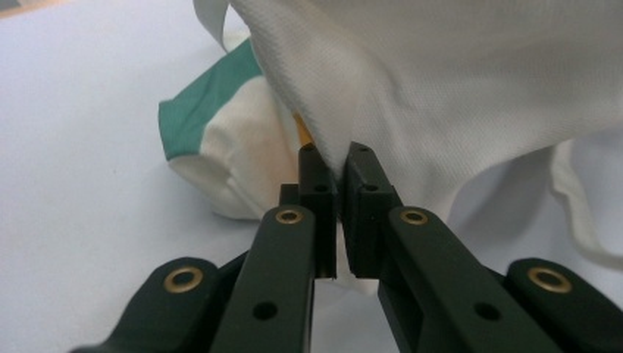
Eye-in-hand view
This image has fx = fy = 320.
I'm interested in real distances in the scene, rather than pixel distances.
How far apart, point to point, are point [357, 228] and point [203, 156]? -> 90 mm.
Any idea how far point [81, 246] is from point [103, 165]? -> 54 mm.
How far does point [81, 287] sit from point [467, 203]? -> 210 mm.
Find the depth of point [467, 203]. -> 190 mm.
